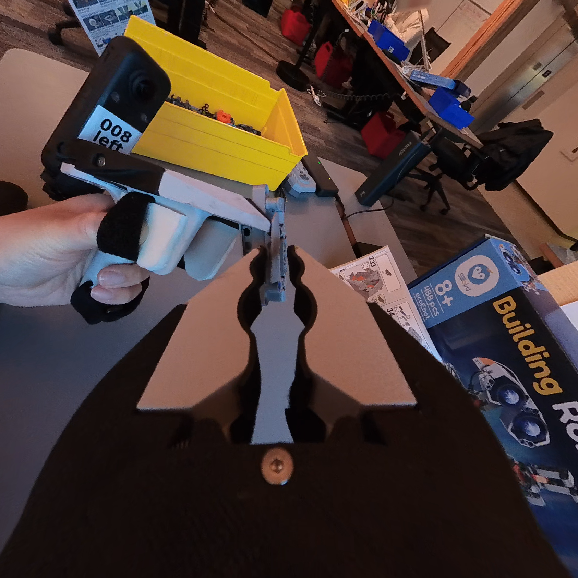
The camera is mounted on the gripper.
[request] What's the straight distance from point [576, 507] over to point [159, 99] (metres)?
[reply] about 0.453 m
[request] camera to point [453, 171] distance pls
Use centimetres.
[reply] about 259.5 cm
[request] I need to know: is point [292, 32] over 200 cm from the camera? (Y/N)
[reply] Y
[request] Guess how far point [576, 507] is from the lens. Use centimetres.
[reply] about 23.0 cm
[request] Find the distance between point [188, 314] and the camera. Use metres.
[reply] about 0.091 m
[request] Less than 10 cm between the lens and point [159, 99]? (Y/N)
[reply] N
